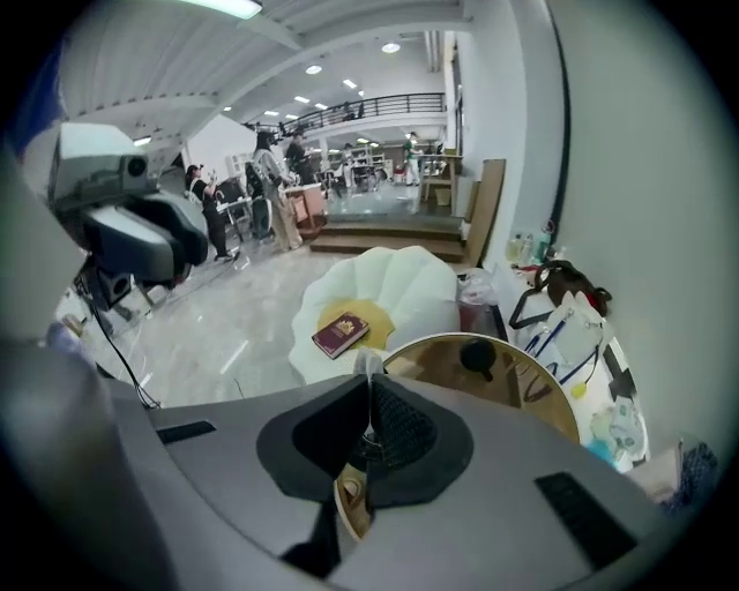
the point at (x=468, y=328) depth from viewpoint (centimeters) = 103.7
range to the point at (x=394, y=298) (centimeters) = 91.7
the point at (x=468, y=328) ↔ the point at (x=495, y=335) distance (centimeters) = 20.0
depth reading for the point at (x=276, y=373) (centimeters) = 89.3
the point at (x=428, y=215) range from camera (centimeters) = 218.0
